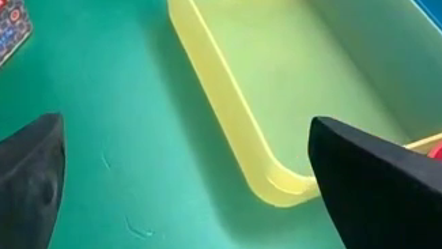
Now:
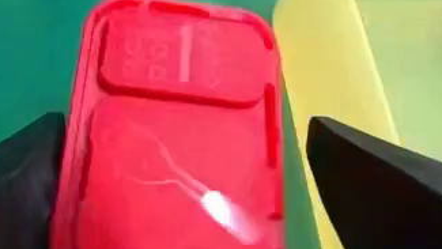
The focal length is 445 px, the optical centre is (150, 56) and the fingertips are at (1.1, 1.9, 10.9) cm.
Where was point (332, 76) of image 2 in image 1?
[201, 47]
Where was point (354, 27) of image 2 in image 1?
[196, 15]
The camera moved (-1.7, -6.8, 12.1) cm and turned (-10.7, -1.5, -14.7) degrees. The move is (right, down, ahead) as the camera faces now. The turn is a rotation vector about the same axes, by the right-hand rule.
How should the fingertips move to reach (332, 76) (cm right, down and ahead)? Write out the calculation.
Match in image 1: (201, 47)
Lens distortion: small
With the camera's turn undone = (201, 47) rotated by (10.7, 1.5, 14.7) degrees = (225, -21)
Shift in x = 225 - 332 = -107 px
Pixels from centre = 225 - 150 = 75 px
Depth = (focal length * move right - pixels from centre * move ahead) / shift = (445 * (-1.7) - 75 * 12.1) / (-107) = (-756.5 - 907.5) / (-107) = -1664 / (-107) = 15.6 cm
Right of the camera = (x - centre x) * depth / focal length = (332 - 150) * 15.6 / 445 = 6.4 cm
Down from the camera = (y - centre y) * depth / focal length = (76 - 56) * 15.6 / 445 = 0.7 cm
From the fingertips = (right, down, depth) - fingertips = (6.4, 0.7, 15.6) - (1.1, 1.9, 10.9) = (5.3, -1.2, 4.7) cm
Would closing now pinch that exact spot? no
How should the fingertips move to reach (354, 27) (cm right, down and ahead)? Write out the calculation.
Match in image 1: (196, 15)
Lens distortion: small
With the camera's turn undone = (196, 15) rotated by (10.7, 1.5, 14.7) degrees = (230, -55)
Shift in x = 230 - 354 = -124 px
Pixels from centre = 230 - 150 = 80 px
Depth = (focal length * move right - pixels from centre * move ahead) / shift = (445 * (-1.7) - 80 * 12.1) / (-124) = (-756.5 - 968) / (-124) = -1724.5 / (-124) = 13.9 cm
Right of the camera = (x - centre x) * depth / focal length = (354 - 150) * 13.9 / 445 = 6.4 cm
Down from the camera = (y - centre y) * depth / focal length = (27 - 56) * 13.9 / 445 = -0.9 cm
From the fingertips = (right, down, depth) - fingertips = (6.4, -0.9, 13.9) - (1.1, 1.9, 10.9) = (5.3, -2.8, 3.0) cm
Would closing now pinch that exact spot? no
